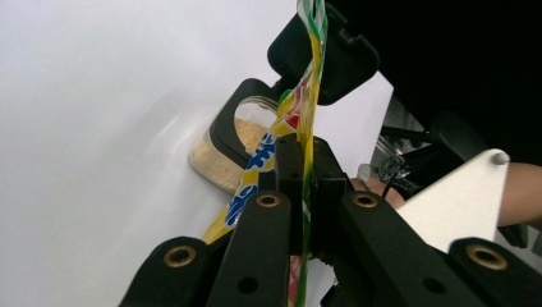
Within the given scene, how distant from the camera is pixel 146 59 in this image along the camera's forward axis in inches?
11.06

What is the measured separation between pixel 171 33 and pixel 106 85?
0.095 m

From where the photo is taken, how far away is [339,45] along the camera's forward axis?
20.1 cm

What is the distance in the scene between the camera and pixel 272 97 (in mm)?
243

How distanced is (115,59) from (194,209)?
6.40 inches

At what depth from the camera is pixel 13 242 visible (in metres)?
0.191

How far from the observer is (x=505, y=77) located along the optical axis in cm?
97.0

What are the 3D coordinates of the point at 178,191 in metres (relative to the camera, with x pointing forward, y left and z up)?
(0.259, 0.087, -0.035)

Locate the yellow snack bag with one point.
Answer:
(301, 101)

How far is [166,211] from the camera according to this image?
24.8cm

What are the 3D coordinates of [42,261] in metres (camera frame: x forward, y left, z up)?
(0.196, 0.163, -0.077)

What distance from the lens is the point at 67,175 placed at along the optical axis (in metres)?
0.218

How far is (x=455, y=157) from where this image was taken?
0.412m

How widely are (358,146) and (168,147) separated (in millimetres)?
264

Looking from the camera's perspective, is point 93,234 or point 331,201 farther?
point 93,234

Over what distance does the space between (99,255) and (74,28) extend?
204 mm

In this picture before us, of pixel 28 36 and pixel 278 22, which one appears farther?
pixel 278 22

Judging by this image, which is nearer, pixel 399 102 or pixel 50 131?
pixel 50 131
